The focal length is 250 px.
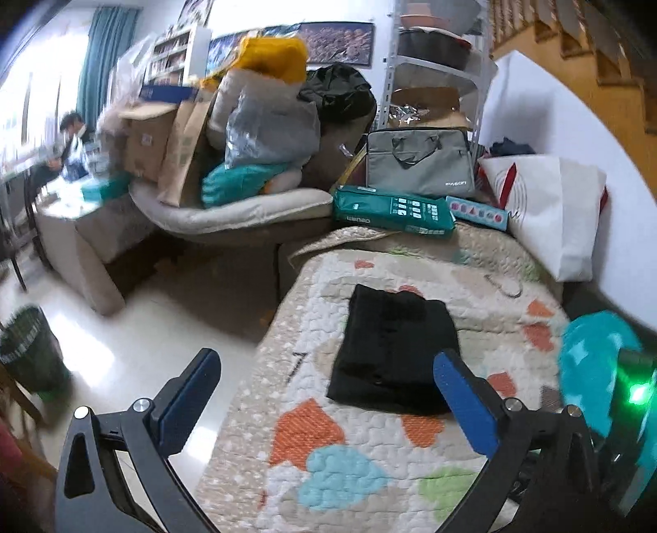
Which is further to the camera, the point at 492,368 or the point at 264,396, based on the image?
the point at 492,368

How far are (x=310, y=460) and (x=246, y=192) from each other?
0.629 m

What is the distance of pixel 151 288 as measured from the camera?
96.3cm

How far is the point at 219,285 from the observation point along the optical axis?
41.10 inches

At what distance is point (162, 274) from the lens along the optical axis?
105.1 centimetres

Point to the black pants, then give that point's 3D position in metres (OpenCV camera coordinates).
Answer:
(394, 349), at (0.090, 0.099, 0.322)

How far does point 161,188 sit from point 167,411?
0.826 m

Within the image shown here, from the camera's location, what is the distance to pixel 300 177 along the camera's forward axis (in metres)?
0.811

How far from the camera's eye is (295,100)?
0.745 m

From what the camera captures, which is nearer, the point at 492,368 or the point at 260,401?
the point at 260,401

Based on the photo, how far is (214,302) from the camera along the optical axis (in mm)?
948

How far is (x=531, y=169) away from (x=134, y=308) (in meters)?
1.498

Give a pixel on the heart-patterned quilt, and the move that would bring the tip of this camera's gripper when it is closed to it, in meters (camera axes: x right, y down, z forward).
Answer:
(369,472), offset (0.047, 0.184, 0.085)

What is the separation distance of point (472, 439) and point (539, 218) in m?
0.727

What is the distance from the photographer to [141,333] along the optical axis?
74.2cm

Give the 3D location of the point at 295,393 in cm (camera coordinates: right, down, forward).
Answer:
(-4.4, 15.7, 30.9)

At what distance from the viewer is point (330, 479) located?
0.683 feet

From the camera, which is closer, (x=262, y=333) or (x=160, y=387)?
(x=160, y=387)

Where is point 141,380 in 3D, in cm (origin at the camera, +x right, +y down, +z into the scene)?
(-59.1, 33.1, 58.6)
